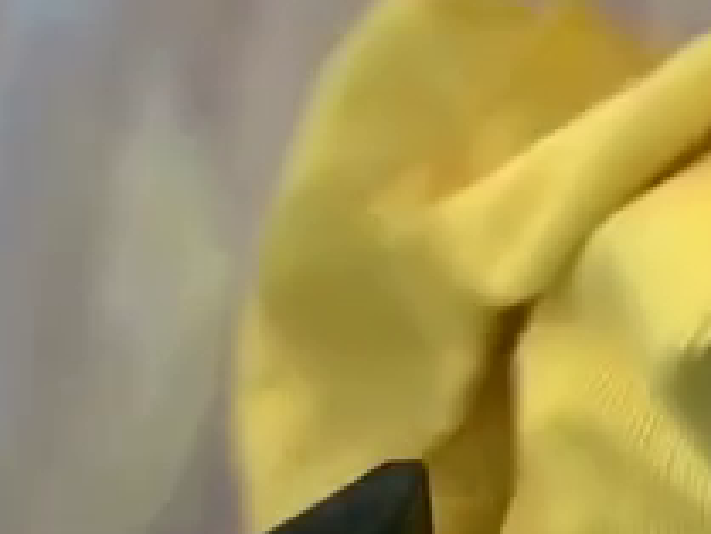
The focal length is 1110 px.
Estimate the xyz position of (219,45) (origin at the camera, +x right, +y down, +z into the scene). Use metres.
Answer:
(-0.042, -0.073, 0.386)

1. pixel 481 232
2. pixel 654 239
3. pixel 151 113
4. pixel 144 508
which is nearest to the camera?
pixel 654 239

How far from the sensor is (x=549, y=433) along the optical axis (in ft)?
0.693

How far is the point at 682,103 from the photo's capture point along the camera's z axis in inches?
7.23

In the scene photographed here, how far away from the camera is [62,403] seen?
332mm

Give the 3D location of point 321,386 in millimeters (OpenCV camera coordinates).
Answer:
(-7, 28, 267)

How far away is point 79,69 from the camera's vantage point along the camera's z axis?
0.384m

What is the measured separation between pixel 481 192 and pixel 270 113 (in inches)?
5.92

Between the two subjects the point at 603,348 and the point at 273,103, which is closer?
the point at 603,348

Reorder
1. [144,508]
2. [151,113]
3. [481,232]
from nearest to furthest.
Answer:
[481,232], [144,508], [151,113]

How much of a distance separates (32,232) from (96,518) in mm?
92

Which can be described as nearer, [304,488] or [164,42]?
[304,488]

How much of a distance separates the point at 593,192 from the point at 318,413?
0.094 metres

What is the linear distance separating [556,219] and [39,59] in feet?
0.753

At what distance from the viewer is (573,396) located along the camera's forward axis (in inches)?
8.08

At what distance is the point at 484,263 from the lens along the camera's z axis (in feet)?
0.758

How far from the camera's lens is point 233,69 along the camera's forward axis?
14.99 inches

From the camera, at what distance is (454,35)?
249 mm

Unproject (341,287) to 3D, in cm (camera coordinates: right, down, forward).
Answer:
(-0.2, 0.5, 26.8)

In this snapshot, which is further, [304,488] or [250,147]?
[250,147]

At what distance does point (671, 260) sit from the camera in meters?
0.178

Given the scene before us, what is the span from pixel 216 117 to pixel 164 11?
46 mm

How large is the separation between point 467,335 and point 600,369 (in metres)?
0.050
